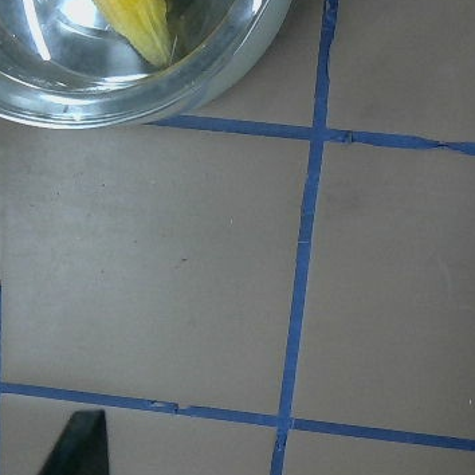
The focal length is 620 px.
gripper lateral delta to the lid at (58, 20) (centimetres) = left 13.9
the lid at (58, 20) along-axis distance ahead of gripper (centimetres) = 27.4
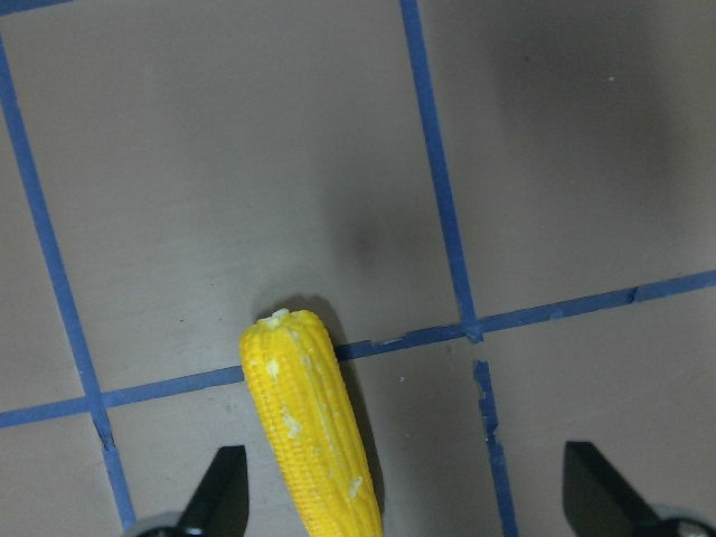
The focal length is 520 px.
gripper lateral delta to the corn at (292, 374) (centimetres) = left 4.9
the corn at (292, 374) along-axis distance ahead of gripper (centimetres) = 11.0
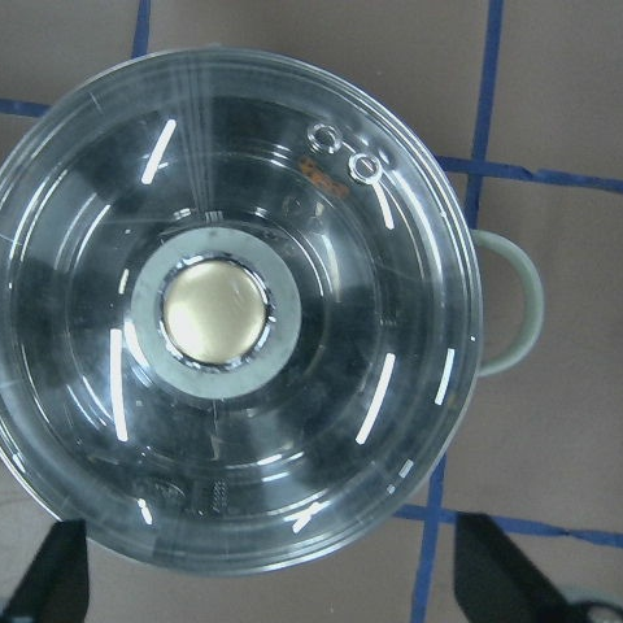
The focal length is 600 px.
gripper lateral delta to the lid at (221, 314) (centimetres) = left 1.2
the lid at (221, 314) along-axis distance ahead of gripper (centimetres) = 6.9
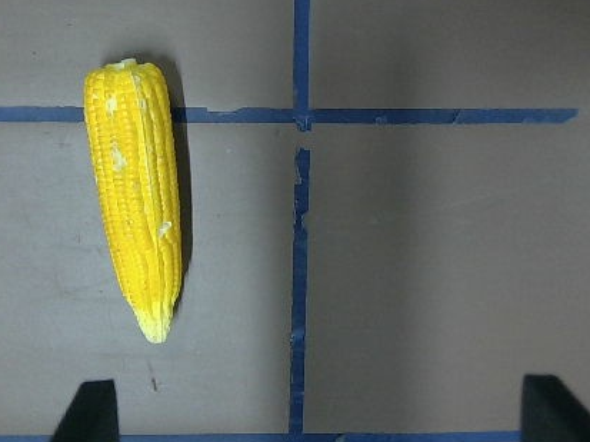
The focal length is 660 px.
gripper lateral delta to the corn at (126, 102) (centimetres) = left 9.3
the corn at (126, 102) along-axis distance ahead of gripper (centimetres) = 23.1
